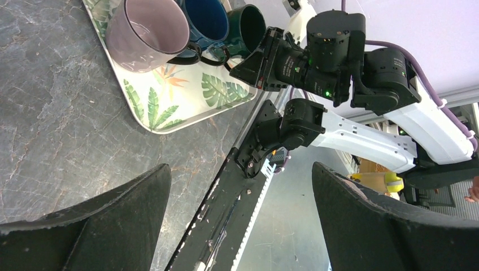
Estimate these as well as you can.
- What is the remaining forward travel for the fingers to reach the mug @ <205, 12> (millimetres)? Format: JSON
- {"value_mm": 329}
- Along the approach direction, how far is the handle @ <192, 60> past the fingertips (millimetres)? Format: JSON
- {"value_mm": 245}
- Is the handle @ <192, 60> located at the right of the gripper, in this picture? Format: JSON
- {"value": false}
